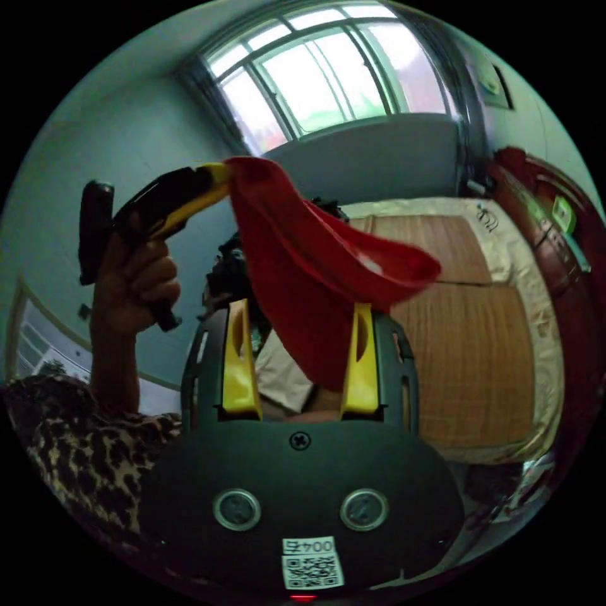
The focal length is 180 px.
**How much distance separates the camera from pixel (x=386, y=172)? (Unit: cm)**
140 cm.

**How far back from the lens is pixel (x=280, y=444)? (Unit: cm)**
4 cm.

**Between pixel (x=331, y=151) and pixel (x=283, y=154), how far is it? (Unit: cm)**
56 cm.

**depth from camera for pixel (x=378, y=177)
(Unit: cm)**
148 cm.

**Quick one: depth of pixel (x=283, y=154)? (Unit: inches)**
62 in.

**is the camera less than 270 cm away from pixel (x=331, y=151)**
Yes.

